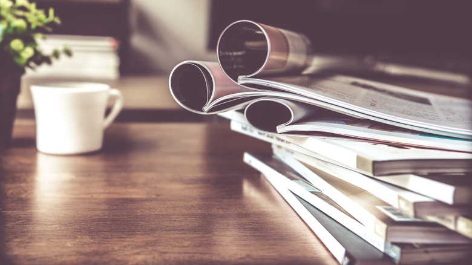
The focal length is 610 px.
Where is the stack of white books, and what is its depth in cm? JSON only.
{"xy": [81, 60], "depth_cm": 146.8}
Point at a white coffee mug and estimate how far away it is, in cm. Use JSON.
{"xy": [72, 115], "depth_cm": 69.4}
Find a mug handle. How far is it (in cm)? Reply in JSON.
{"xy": [115, 106], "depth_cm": 76.4}
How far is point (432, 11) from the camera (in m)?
1.697
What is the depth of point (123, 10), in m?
1.595
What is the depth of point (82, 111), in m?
0.697
